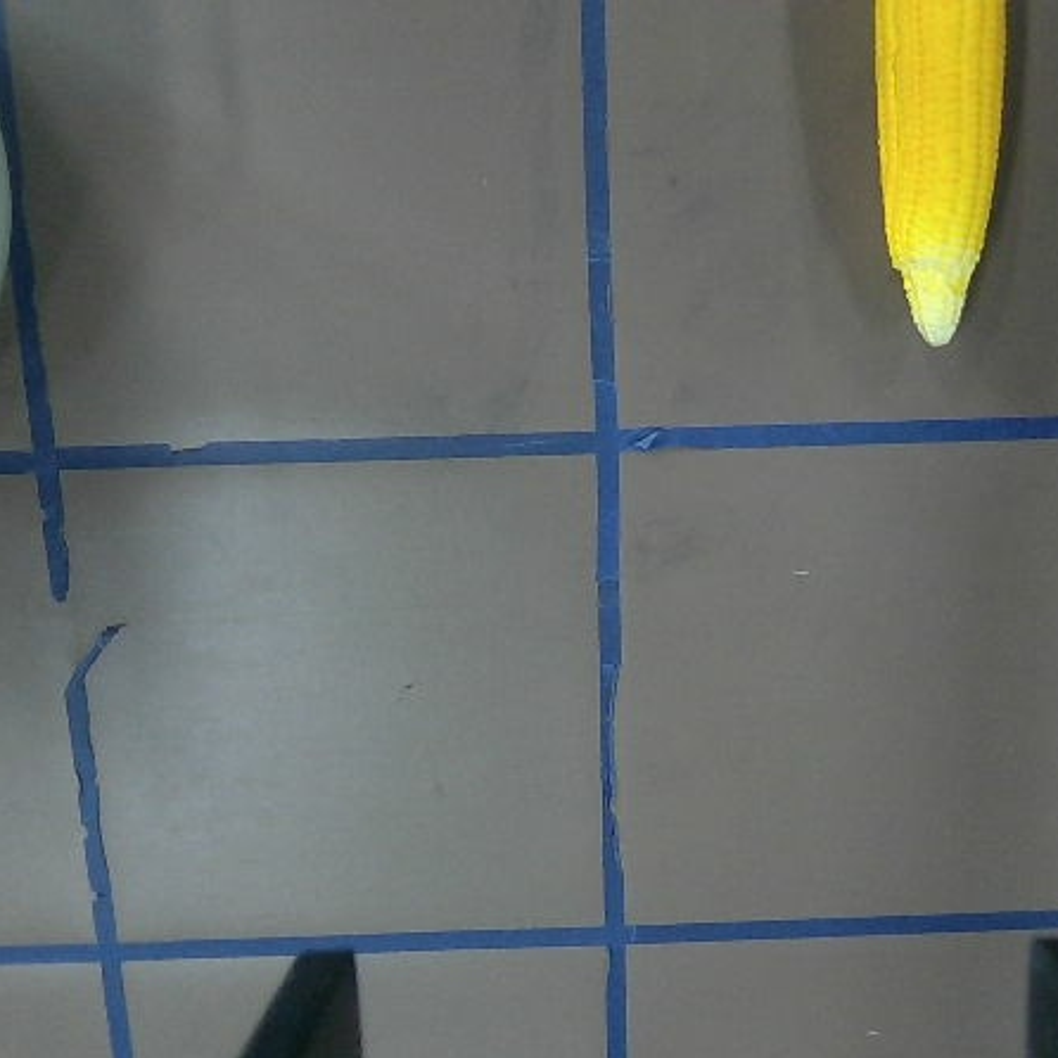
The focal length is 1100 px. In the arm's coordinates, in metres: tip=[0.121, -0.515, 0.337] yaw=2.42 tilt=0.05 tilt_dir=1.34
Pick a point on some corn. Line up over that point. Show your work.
Corn: pixel (940, 143)
Spot straight below the gripper: (619, 589)
Offset right in the picture ≈ 0.125 m
Offset up in the picture ≈ 0.178 m
Picture right, in the arm's axes = (cos(yaw), sin(yaw)) = (cos(2.42), sin(2.42)) = (-0.751, 0.661)
Picture up, in the arm's axes = (-sin(yaw), cos(yaw)) = (-0.661, -0.751)
Move = offset right * picture right + offset up * picture up = 0.125 * (-0.751, 0.661) + 0.178 * (-0.661, -0.751) = (-0.212, -0.051) m
Goal = tip + move = (0.121, -0.515) + (-0.212, -0.051) = (-0.091, -0.566) m
Distance to move = sqrt((-0.212)^2 + (-0.051)^2) = 0.218 m
Lined up before the move (within 0.02 m)? 0.218 >= 0.02, so no
